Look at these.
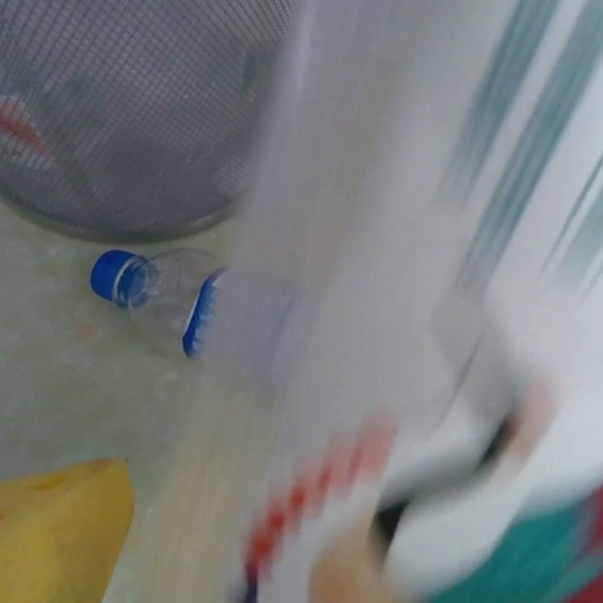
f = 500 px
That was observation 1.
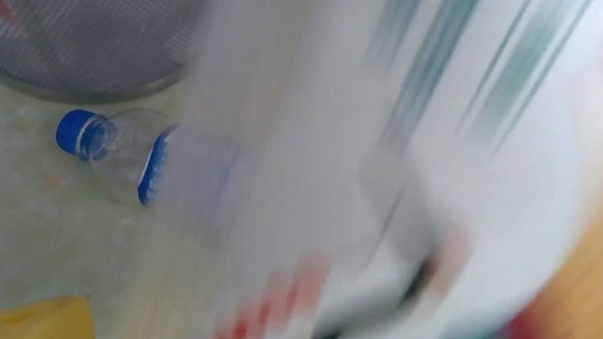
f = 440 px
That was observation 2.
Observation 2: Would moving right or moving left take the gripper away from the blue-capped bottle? right
